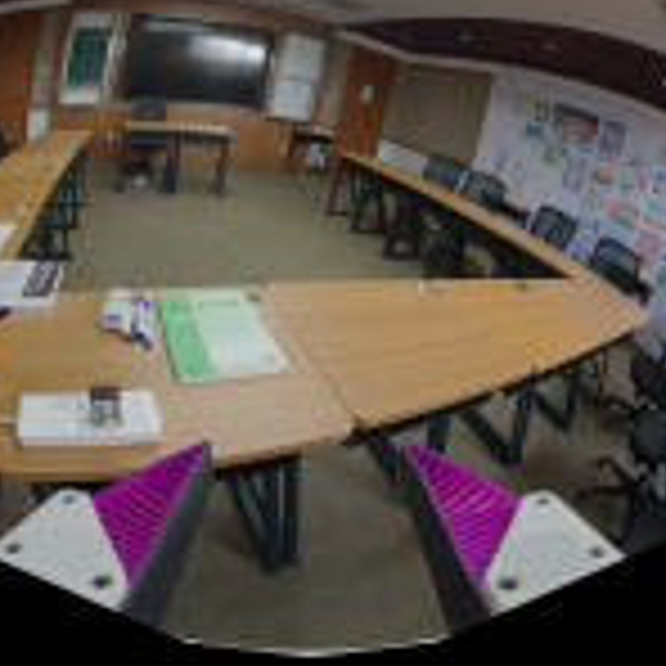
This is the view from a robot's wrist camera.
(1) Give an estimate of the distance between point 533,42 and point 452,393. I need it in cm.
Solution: 432 cm
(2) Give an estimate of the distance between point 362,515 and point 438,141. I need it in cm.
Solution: 608 cm
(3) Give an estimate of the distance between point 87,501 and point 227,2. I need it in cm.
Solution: 644 cm
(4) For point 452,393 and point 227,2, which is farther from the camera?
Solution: point 227,2
